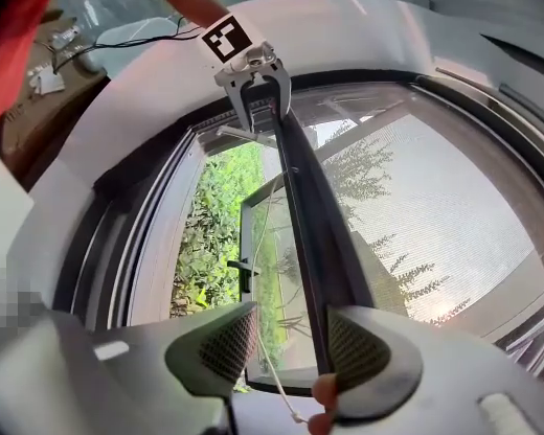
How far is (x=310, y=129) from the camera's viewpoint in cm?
50.3

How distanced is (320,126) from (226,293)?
703 millimetres

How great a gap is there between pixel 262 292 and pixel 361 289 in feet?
1.484

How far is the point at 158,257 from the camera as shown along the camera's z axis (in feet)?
0.870

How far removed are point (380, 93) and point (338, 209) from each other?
539 millimetres

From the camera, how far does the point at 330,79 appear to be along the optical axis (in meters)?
0.357

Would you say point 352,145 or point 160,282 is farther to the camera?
point 352,145

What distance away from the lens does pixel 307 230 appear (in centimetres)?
11.4

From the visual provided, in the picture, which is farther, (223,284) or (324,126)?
(223,284)

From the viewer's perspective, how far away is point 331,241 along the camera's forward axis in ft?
0.343

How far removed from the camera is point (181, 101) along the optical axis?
1.302 ft

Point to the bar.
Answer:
(313, 220)

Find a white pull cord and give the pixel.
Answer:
[295, 415]

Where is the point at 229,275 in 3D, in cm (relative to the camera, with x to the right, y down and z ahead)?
(-18.0, 24.1, 63.9)

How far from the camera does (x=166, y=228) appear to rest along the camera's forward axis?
1.012 feet

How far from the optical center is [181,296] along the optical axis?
0.407 meters

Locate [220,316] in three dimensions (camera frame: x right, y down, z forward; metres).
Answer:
(-0.028, 0.051, 0.074)

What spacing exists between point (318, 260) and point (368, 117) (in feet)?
1.885

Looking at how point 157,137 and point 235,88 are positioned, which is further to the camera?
point 157,137
